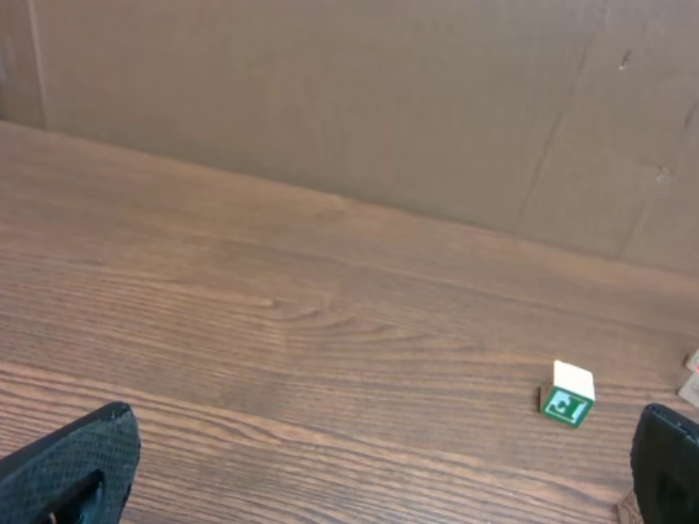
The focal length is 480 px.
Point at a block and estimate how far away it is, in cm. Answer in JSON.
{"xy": [567, 398], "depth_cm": 33.5}
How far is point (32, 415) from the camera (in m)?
0.26
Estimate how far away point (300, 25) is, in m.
0.54
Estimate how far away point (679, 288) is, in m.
0.59
